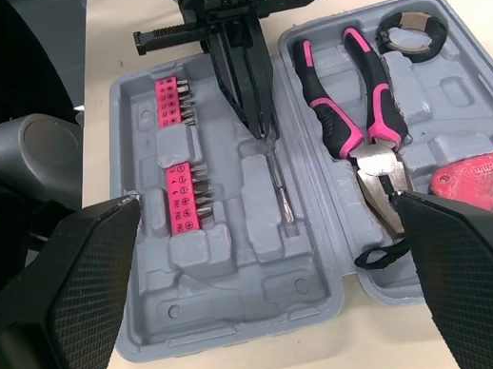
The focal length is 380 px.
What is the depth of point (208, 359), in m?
0.189
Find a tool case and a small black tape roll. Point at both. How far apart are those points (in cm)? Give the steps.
Tool case: pixel (240, 280), depth ≈ 20.0 cm
Small black tape roll: pixel (425, 23), depth ≈ 26.3 cm
Difference in the image plane ≈ 21.1 cm
Depth difference = 26.3 - 20.0 = 6.3 cm
Straight-line distance = sqrt(difference in the image plane^2 + depth difference^2) = sqrt(21.1^2 + 6.3^2) = 22.0 cm
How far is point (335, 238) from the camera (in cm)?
19.7
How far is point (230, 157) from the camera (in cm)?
23.8
